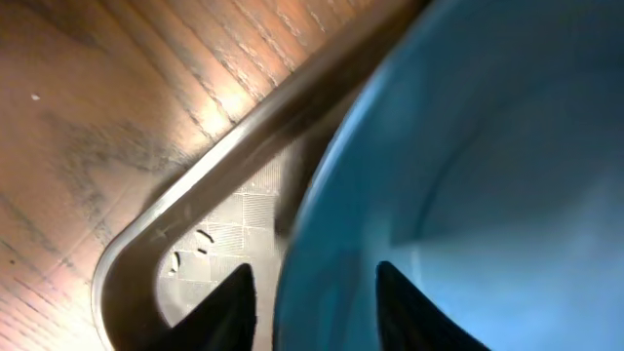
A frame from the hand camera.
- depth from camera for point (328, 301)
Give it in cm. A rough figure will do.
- 10 centimeters.
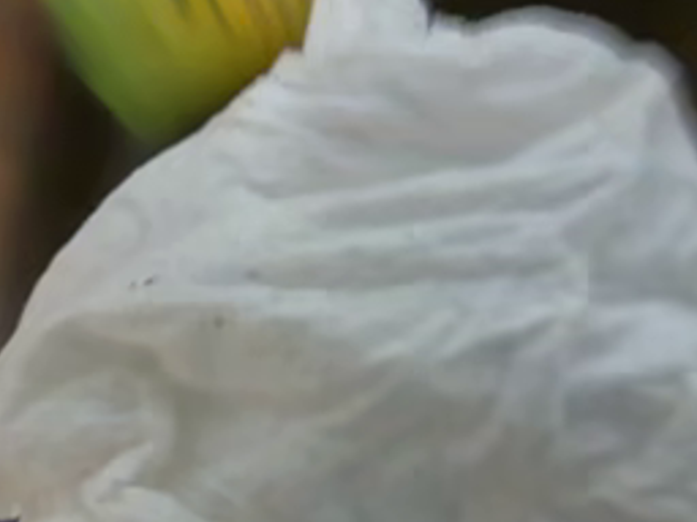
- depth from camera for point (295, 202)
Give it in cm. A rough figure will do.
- 9 centimeters.
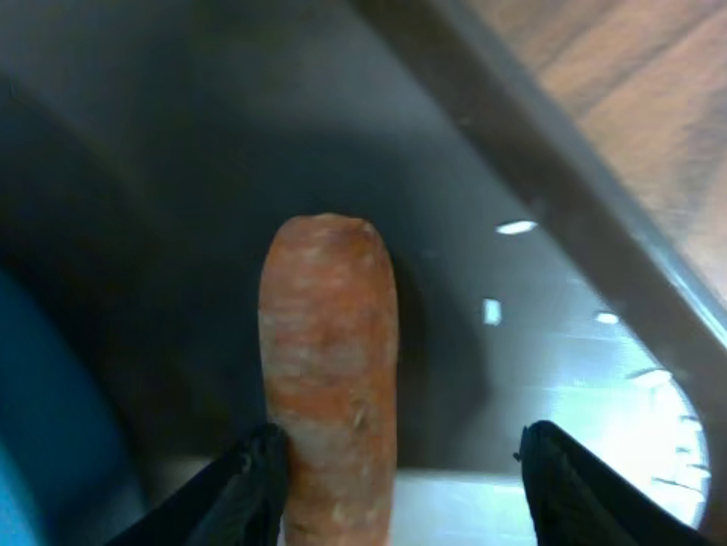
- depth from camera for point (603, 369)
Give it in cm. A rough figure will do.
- 11 centimeters.
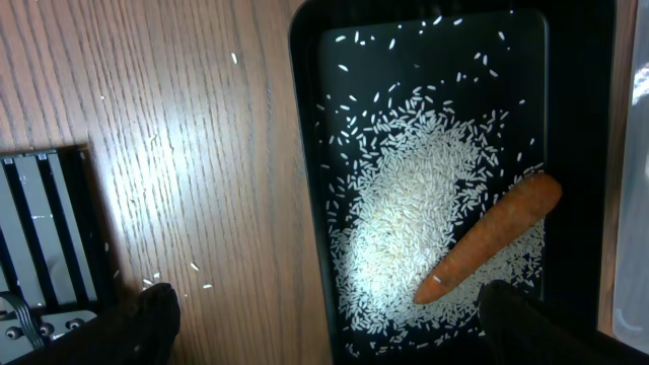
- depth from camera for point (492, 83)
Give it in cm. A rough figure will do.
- 23 centimeters.
